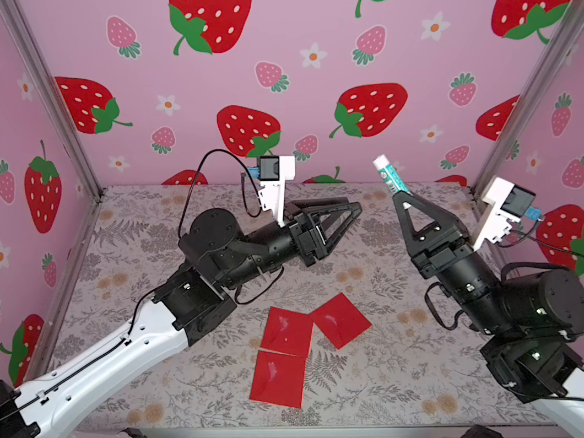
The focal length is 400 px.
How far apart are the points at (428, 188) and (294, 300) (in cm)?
58.4
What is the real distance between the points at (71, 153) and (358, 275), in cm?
85.5
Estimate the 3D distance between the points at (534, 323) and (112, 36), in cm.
97.0
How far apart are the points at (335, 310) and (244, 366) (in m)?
0.258
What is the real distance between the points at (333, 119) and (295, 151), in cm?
14.6
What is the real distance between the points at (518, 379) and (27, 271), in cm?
102.8
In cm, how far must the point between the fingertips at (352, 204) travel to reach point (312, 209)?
7.8
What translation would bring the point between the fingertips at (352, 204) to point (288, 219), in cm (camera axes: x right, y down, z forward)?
-8.9, 2.1, -3.5
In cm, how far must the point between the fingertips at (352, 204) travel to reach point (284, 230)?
10.6
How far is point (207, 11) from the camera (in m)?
0.887
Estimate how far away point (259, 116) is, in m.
1.097
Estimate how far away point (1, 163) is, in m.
0.841
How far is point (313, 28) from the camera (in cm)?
91.3
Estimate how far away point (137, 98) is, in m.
1.041
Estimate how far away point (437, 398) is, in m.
0.852
